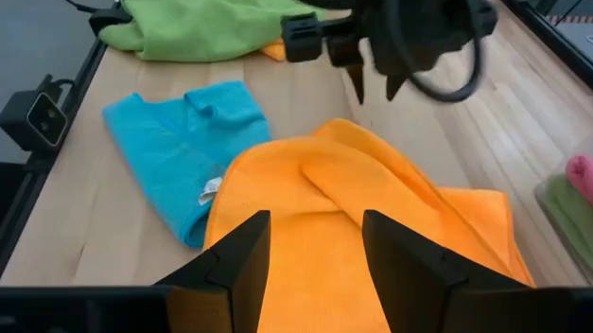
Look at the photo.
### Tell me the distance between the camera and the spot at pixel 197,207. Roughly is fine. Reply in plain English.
From where the picture was taken, the spot at pixel 197,207 is about 27 centimetres away.

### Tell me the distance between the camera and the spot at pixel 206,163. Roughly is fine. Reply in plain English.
From where the picture was taken, the spot at pixel 206,163 is about 31 centimetres away.

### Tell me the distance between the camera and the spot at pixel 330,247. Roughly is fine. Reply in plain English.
From where the picture was taken, the spot at pixel 330,247 is about 28 centimetres away.

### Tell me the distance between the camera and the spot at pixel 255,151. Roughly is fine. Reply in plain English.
From where the picture was taken, the spot at pixel 255,151 is about 30 centimetres away.

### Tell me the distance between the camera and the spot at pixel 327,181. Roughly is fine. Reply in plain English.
From where the picture was taken, the spot at pixel 327,181 is about 31 centimetres away.

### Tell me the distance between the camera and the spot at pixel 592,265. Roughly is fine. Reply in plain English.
From where the picture was taken, the spot at pixel 592,265 is about 28 centimetres away.

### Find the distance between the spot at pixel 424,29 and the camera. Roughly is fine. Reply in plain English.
Seen from the camera, the spot at pixel 424,29 lies at a depth of 20 centimetres.

